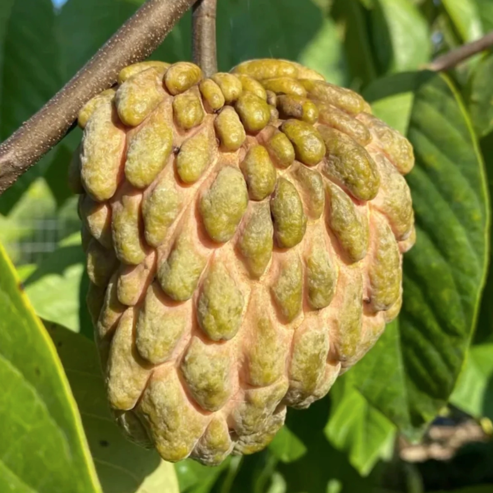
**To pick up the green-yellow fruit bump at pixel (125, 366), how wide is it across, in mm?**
Approximately 10 mm.

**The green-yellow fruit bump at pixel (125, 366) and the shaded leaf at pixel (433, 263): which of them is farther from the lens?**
The shaded leaf.

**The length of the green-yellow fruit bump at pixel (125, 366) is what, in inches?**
Approximately 0.9 in.

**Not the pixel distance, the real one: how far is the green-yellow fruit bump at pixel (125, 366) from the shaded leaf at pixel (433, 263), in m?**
Approximately 0.114 m.

